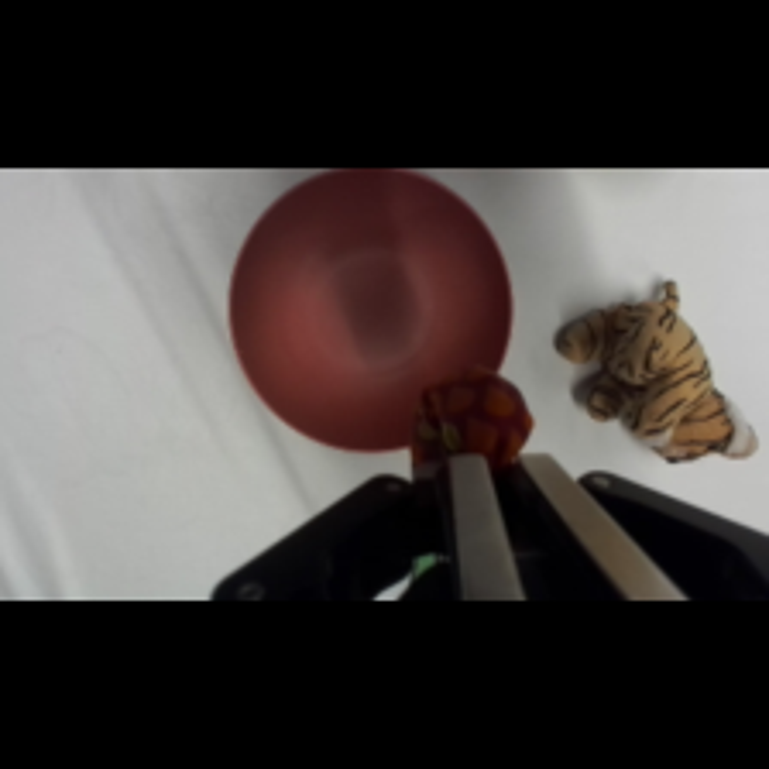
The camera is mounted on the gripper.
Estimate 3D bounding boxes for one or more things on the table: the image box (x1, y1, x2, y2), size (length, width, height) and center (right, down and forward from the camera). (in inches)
- tiger plush toy: [556, 282, 759, 463], [4.9, 3.3, 3.0], [7.4, 0.2, 11.3] in

